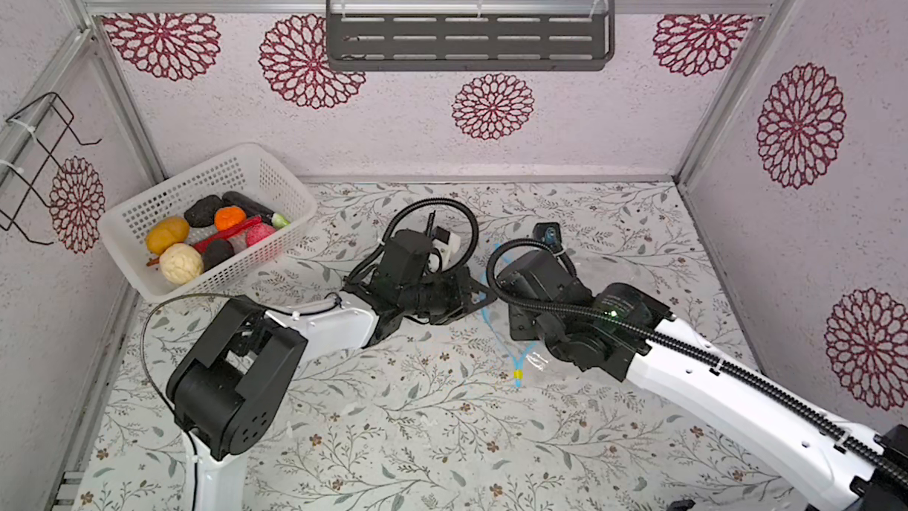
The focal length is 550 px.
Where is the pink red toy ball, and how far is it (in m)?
(258, 233), 1.054 m
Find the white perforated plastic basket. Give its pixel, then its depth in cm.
(124, 224), 106.0 cm
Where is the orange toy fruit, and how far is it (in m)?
(230, 217), 1.105 m
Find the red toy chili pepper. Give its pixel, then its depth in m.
(227, 232), 1.078 m
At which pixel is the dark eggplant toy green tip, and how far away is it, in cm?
(253, 208), 114.3 cm
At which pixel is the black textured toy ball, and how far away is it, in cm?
(200, 214), 110.6 cm
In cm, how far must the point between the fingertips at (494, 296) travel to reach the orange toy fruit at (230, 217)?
55.1
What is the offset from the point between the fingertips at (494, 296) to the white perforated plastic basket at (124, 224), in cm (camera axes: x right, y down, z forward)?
-68.1, -11.9, 16.7
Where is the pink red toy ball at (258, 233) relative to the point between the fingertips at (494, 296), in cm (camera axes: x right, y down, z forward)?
-42.3, -10.1, 16.1
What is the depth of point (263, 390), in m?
0.508
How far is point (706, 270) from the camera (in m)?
1.083
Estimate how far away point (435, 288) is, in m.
0.815
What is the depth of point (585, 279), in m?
1.075
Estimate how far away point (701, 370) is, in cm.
47.8
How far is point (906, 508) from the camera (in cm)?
39.2
